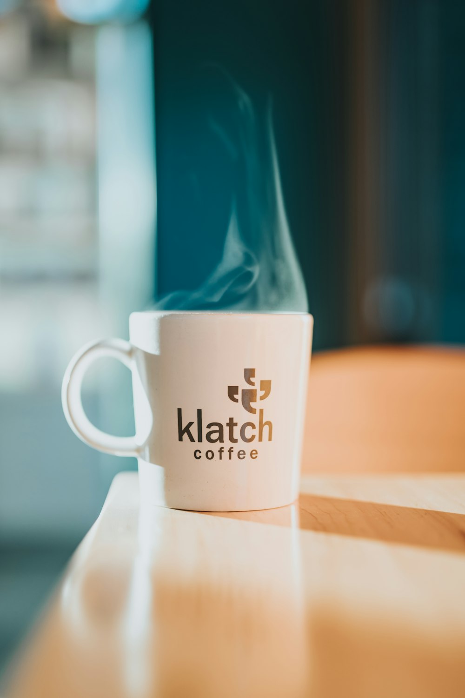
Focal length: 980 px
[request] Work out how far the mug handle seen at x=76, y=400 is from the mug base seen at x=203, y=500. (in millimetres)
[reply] 81 millimetres
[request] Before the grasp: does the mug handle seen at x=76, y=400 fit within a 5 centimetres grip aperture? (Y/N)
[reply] Y
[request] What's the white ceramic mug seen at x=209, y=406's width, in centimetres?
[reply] 9 centimetres
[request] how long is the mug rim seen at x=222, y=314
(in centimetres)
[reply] 8 centimetres
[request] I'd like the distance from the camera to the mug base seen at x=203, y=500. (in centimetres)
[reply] 45 centimetres
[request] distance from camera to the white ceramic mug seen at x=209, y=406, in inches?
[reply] 18 inches
